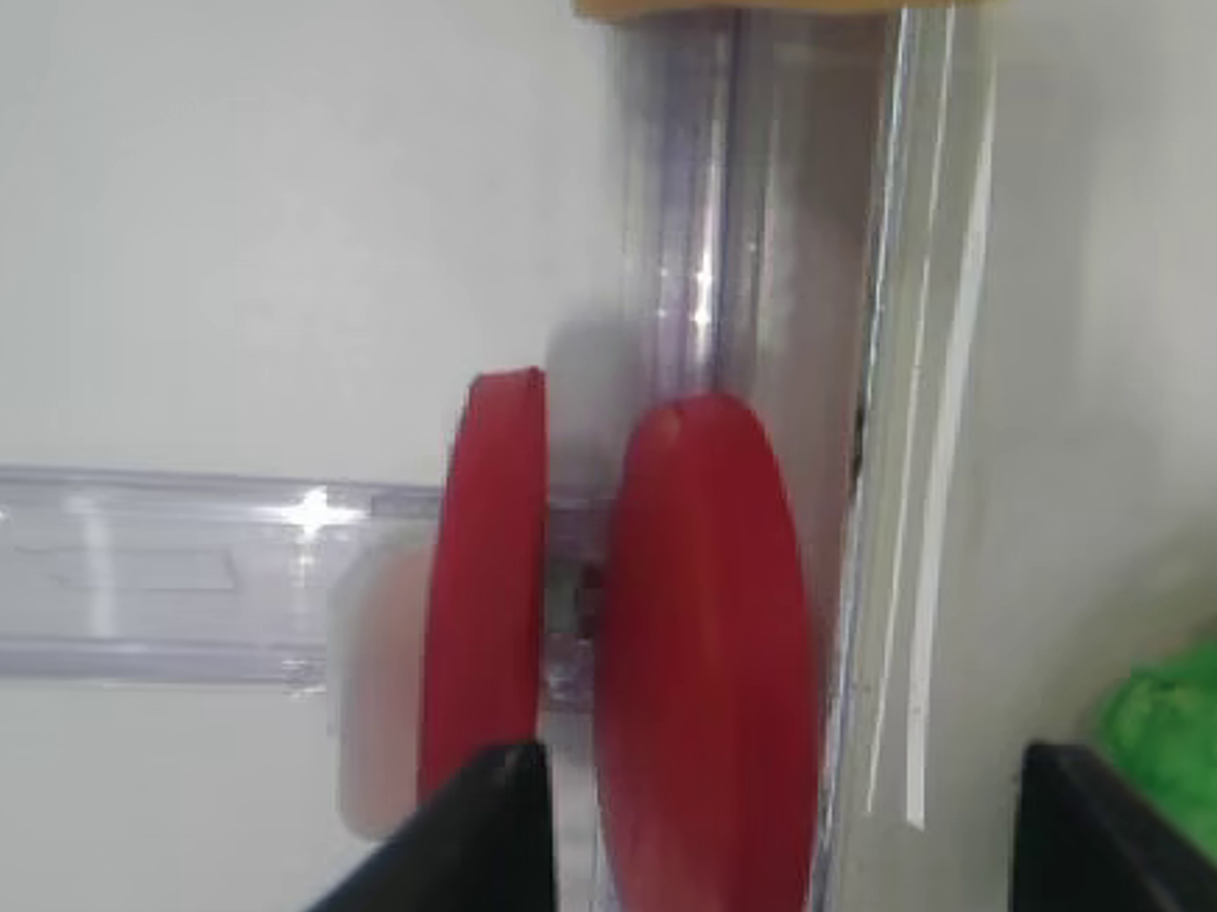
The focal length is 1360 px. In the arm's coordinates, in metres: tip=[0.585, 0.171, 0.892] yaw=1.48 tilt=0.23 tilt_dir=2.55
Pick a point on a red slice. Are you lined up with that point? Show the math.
Red slice: pixel (707, 726)
Going straight down, the gripper lands at: (750, 680)
Offset right in the image: about -0.006 m
Offset up in the image: about -0.006 m
Image right, in the arm's axes = (cos(yaw), sin(yaw)) = (cos(1.48), sin(1.48)) = (0.091, 0.996)
Image up, in the arm's axes = (-sin(yaw), cos(yaw)) = (-0.996, 0.091)
Move = offset right * image right + offset up * image up = -0.006 * (0.091, 0.996) + (-0.006) * (-0.996, 0.091) = (0.005, -0.007) m
Target = tip + move = (0.585, 0.171) + (0.005, -0.007) = (0.590, 0.164) m
Distance to move = sqrt(0.005^2 + (-0.007)^2) = 0.009 m
Lined up (within 0.02 m)? 0.009 < 0.02, so yes
